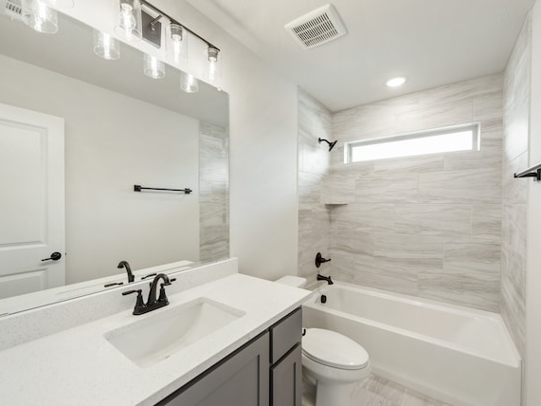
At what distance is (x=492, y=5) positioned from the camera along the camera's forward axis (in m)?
1.36

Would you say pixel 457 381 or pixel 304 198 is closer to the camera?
pixel 457 381

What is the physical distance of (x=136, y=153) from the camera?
44.6 inches

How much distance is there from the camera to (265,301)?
1.14 m

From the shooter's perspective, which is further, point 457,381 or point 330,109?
point 330,109

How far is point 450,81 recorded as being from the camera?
218 centimetres

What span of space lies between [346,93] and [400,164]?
3.05 ft

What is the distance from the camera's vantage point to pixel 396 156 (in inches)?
98.9

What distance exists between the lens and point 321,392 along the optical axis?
150 cm

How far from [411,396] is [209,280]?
1.73 m

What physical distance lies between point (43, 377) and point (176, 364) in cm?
34

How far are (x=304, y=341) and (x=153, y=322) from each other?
1.04m

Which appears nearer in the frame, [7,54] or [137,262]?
[7,54]

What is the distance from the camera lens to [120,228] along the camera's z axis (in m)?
1.09

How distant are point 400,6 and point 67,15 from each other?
5.49ft

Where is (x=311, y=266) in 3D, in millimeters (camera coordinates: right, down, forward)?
(433, 672, 2511)

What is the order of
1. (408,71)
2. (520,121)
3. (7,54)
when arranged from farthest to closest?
(408,71)
(520,121)
(7,54)

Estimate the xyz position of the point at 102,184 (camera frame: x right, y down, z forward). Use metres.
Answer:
(-0.73, -0.08, 1.02)

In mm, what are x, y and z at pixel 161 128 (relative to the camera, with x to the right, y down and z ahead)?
(-575, -392, 1235)

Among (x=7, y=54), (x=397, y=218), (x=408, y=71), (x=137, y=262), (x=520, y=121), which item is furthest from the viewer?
(x=397, y=218)

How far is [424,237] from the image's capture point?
2.34m

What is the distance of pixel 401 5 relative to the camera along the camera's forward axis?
137 centimetres

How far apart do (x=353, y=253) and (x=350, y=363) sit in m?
1.46
